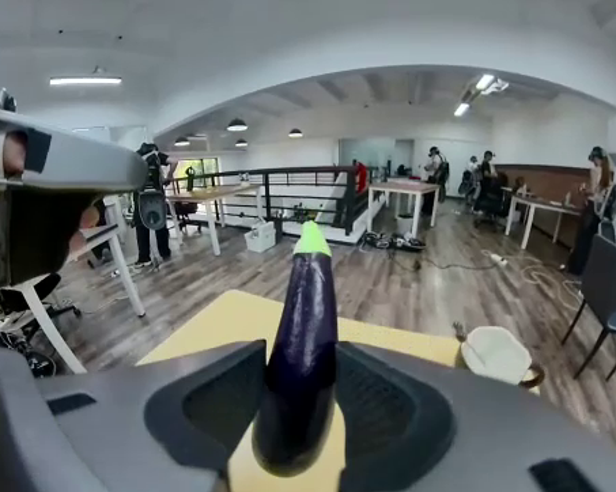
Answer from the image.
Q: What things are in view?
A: There is an eggplant, a pale cup, a fork, a yellow surface, several tables, chairs, a railing, ceiling lights and some people.
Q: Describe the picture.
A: A gripper holds a dark purple eggplant with a green tip above a yellow surface, in a large room with wooden floors, tables and people in the background.
Q: Could you estimate how far point (176, 108) is from the camera?
A: Close to 3.43m.
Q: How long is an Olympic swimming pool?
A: An Olympic swimming pool is 50 metres long.
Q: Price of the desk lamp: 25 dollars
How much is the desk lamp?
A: The desk lamp costs 25 dollars.
Q: distance from camera to point (416, 241)?
A: It's 2.51m away.
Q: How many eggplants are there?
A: Just one.
Q: Depth to point (167, 102), please.
A: About 3.49m from the camera.
Q: Can you tell if point (312, 78) is closer to the camera than the table at pixel (207, 324)?
A: no
